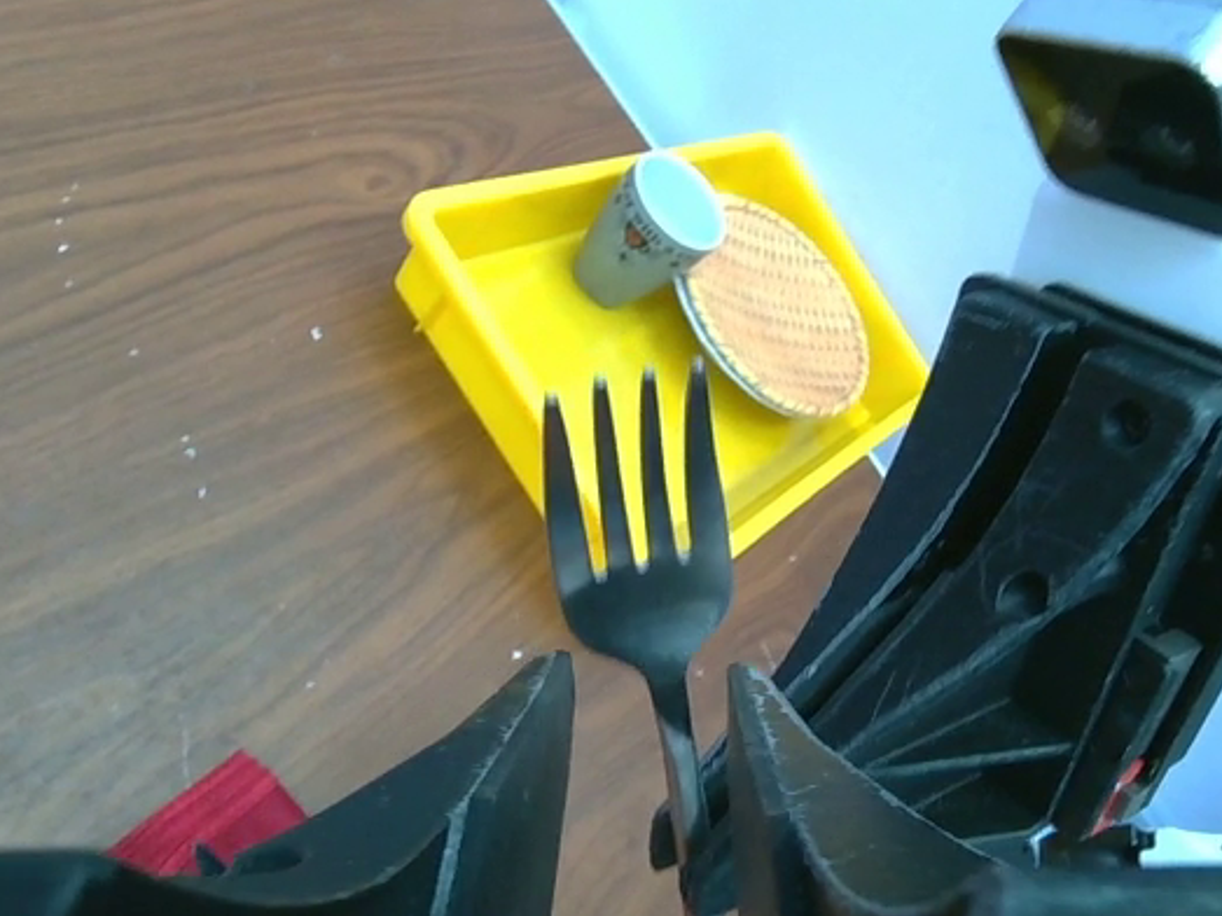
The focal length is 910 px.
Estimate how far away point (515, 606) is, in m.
0.482
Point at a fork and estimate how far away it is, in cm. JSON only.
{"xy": [643, 615], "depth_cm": 13.7}
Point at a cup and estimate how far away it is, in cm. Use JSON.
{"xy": [660, 223], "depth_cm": 53.1}
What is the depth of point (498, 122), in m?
0.611
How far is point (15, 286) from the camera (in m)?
0.385
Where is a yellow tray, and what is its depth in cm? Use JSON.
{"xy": [508, 230], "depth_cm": 54.4}
